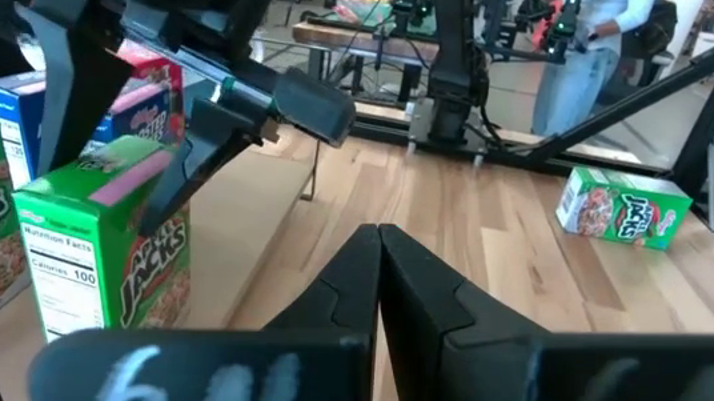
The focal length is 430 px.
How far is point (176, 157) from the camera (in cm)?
19.7
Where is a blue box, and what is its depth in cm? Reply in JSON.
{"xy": [9, 97], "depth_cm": 28.3}
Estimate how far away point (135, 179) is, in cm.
20.7
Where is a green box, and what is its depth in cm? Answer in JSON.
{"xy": [620, 207], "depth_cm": 50.5}
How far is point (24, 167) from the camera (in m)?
0.300
